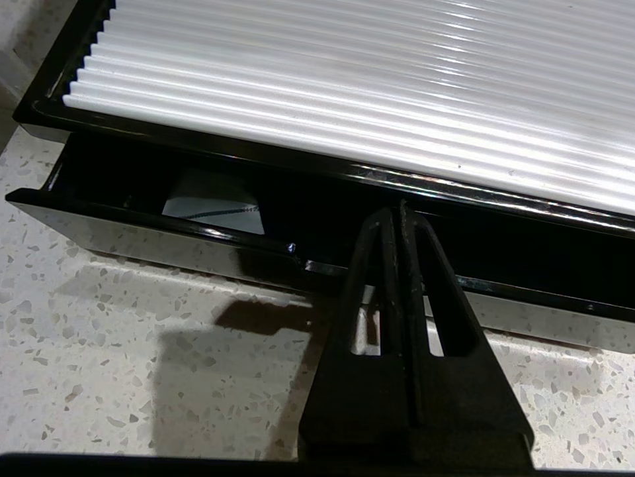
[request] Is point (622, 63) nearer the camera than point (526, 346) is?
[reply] yes
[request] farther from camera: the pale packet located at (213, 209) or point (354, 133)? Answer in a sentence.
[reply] That's the pale packet located at (213, 209).
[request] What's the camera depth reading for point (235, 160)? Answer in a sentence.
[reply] It's roughly 120 mm from the lens.
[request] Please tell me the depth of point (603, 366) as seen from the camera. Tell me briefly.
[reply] 157 mm, roughly.
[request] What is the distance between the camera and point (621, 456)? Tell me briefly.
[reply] Approximately 147 mm.
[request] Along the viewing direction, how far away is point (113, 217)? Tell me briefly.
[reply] Somewhere near 124 mm.
